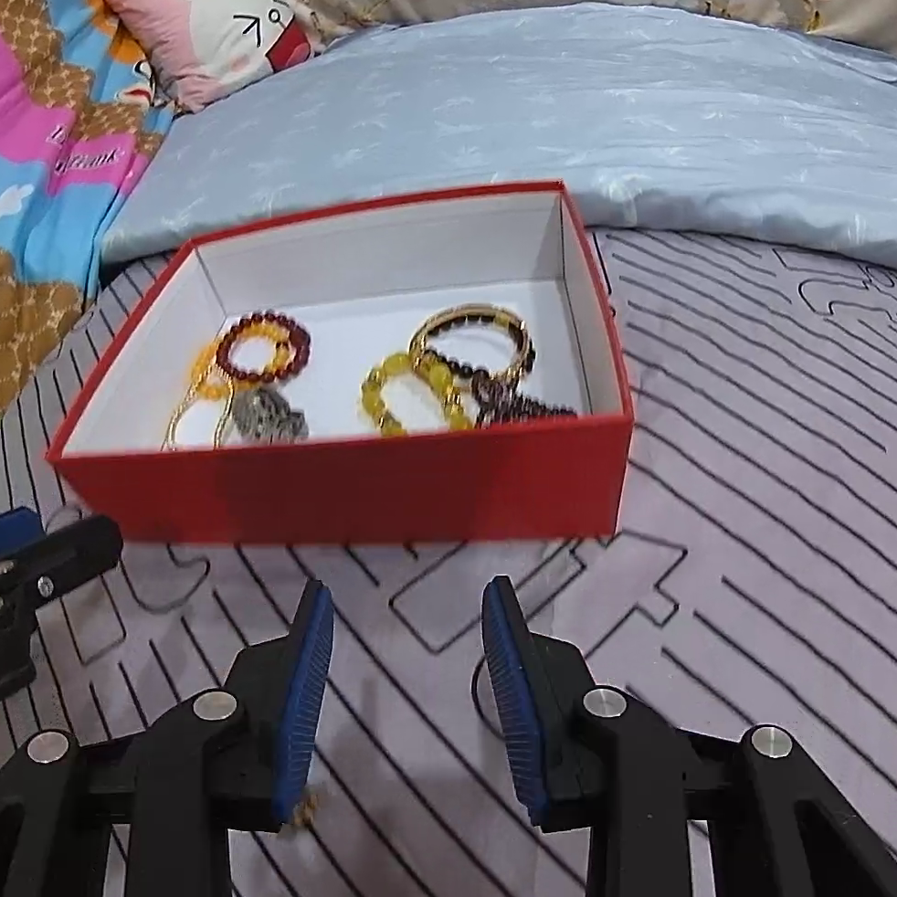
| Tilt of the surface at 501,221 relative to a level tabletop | 85 degrees |
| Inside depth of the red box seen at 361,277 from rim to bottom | 6.2 centimetres |
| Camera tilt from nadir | 41 degrees |
